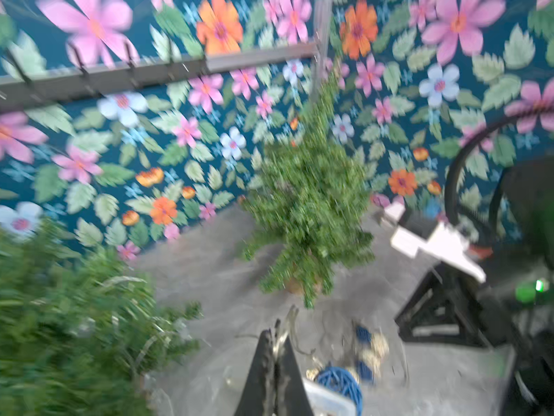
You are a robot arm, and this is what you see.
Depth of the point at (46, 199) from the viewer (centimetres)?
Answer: It's 47.2 cm away.
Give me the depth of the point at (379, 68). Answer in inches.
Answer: Maybe 26.7 in.
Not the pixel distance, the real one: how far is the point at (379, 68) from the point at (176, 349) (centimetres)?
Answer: Approximately 79.4 cm.
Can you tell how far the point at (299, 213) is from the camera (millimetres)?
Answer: It's about 353 mm away.
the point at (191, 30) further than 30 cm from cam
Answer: Yes.
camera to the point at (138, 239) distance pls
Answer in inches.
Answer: Depth: 25.3 in.
